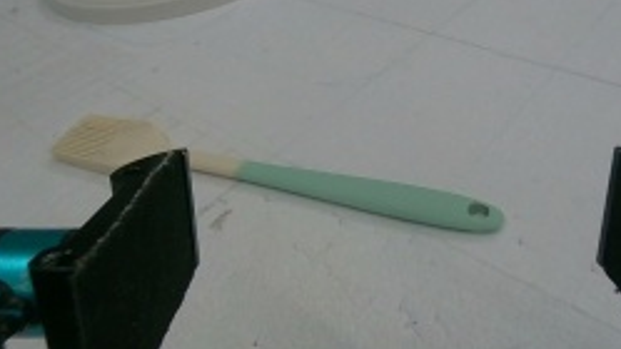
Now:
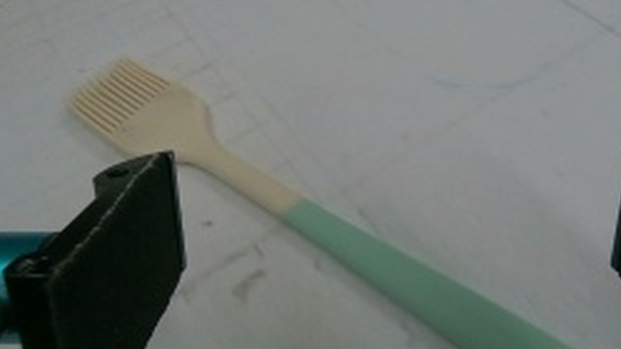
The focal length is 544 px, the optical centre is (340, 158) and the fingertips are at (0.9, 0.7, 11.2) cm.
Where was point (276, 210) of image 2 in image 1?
[230, 173]
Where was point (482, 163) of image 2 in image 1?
[366, 120]
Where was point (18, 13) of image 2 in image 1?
out of view
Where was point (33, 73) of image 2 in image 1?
[15, 142]
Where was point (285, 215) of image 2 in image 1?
[237, 175]
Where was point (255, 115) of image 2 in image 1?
[200, 130]
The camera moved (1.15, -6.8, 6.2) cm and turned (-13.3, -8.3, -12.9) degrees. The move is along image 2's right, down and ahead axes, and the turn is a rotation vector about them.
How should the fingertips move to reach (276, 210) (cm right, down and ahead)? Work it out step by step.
Match in image 1: (230, 173)
Lens distortion: small
With the camera's turn undone = (230, 173) rotated by (13.3, 8.3, 12.9) degrees = (322, 30)
Parallax in y = 30 - 210 = -180 px
Pixels from centre = 30 - 158 = -128 px
Depth = (focal length * move down - pixels from centre * move ahead) / parallax = (544 * (-6.8) - (-128) * 6.2) / (-180) = (-3699.2 - (-793.6)) / (-180) = -2905.6 / (-180) = 16.1 cm
Right of the camera = (x - centre x) * depth / focal length = (276 - 340) * 16.1 / 544 = -1.9 cm
Down from the camera = (y - centre y) * depth / focal length = (210 - 158) * 16.1 / 544 = 1.5 cm
From the fingertips = (right, down, depth) - fingertips = (-1.9, 1.5, 16.1) - (0.9, 0.7, 11.2) = (-2.8, 0.8, 4.9) cm
Would the fingertips close on that exact spot? no
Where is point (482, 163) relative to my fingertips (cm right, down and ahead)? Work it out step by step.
Match in image 1: (366, 120)
Lens distortion: small
With the camera's turn undone = (366, 120) rotated by (13.3, 8.3, 12.9) degrees = (472, 4)
Parallax in y = 4 - 163 = -159 px
Pixels from centre = 4 - 158 = -154 px
Depth = (focal length * move down - pixels from centre * move ahead) / parallax = (544 * (-6.8) - (-154) * 6.2) / (-159) = (-3699.2 - (-954.8)) / (-159) = -2744.4 / (-159) = 17.3 cm
Right of the camera = (x - centre x) * depth / focal length = (482 - 340) * 17.3 / 544 = 4.5 cm
Down from the camera = (y - centre y) * depth / focal length = (163 - 158) * 17.3 / 544 = 0.2 cm
From the fingertips = (right, down, depth) - fingertips = (4.5, 0.2, 17.3) - (0.9, 0.7, 11.2) = (3.6, -0.5, 6.1) cm
Would the fingertips close on that exact spot? no
